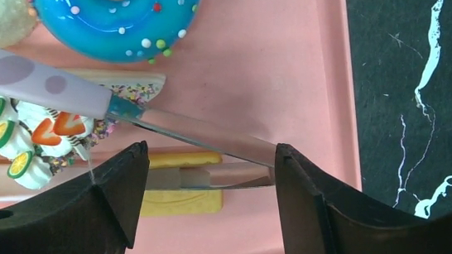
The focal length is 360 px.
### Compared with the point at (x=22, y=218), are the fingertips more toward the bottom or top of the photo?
top

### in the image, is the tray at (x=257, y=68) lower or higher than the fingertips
higher

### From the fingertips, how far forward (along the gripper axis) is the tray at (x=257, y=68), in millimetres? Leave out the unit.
44

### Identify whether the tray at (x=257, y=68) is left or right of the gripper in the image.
right

